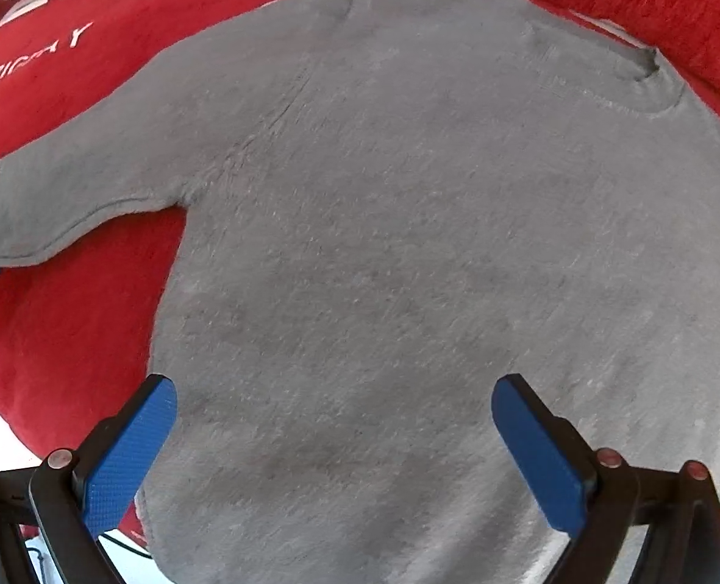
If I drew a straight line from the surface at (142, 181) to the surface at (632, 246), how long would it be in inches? Approximately 11.9 inches
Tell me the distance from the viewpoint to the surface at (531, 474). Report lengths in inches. Approximately 3.2 inches
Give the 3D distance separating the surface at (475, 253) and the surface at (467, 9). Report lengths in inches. Approximately 7.1 inches
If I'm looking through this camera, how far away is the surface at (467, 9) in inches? Approximately 8.0 inches
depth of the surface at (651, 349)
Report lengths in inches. Approximately 6.6 inches
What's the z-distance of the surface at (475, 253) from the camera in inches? Approximately 7.3 inches
